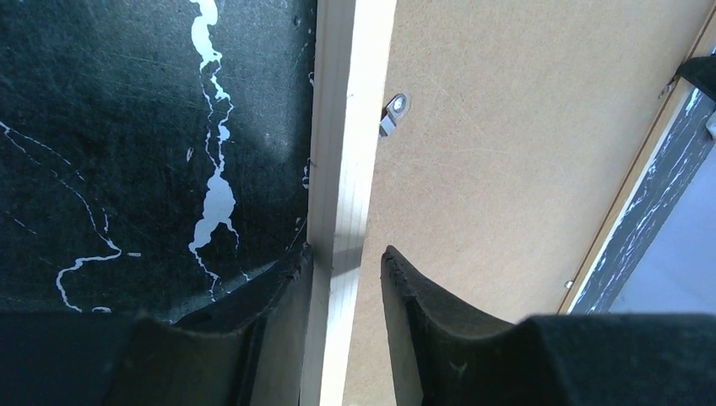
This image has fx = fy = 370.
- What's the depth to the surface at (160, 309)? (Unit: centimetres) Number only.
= 12.9
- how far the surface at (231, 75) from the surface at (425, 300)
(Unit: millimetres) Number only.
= 82
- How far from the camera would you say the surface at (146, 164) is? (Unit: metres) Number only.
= 0.104
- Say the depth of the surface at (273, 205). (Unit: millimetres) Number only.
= 136
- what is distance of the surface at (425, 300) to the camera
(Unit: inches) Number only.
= 3.4
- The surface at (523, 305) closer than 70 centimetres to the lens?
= yes
